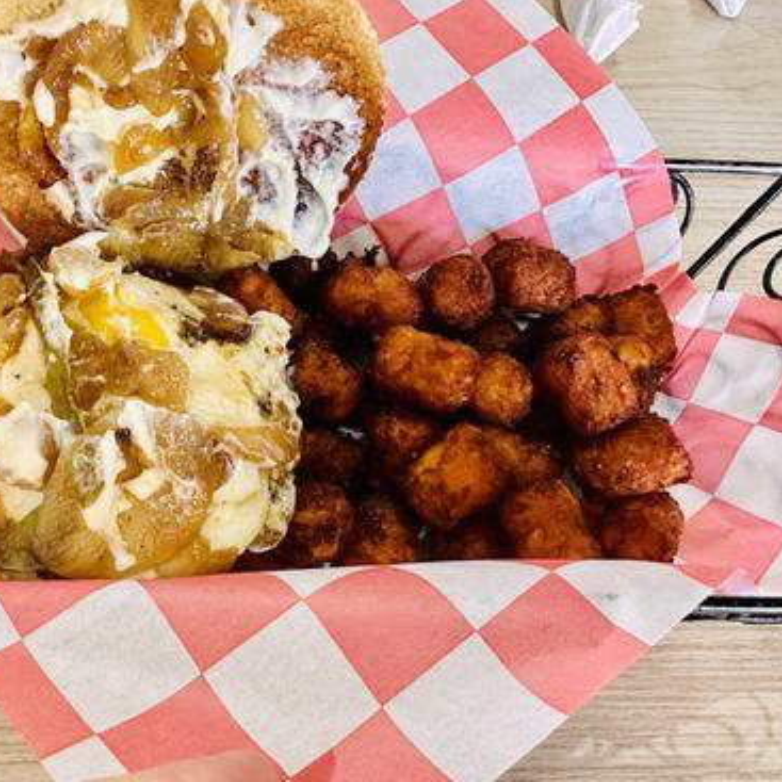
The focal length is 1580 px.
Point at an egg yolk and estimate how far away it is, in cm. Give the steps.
Pixel: (120, 320)
Edges: (77, 301), (169, 341)
Apparent span = √((169 - 77)² + (341 - 301)²) = 100 px
Actual span ≈ 2.5 cm
Depth = focal length × actual span / apparent span = 1580 × 2.5 / 100 = 39.5 cm
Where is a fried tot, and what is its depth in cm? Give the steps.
Pixel: (631, 459)
Edges: (574, 469), (687, 452)
Apparent span = √((687 - 574)² + (469 - 452)²) = 114 px
Actual span ≈ 3.0 cm
Depth = focal length × actual span / apparent span = 1580 × 3.0 / 114 = 41.6 cm
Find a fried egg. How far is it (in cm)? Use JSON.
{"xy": [105, 425], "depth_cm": 38.1}
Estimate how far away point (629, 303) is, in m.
0.438
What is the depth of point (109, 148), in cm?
41.1
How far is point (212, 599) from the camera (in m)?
0.354
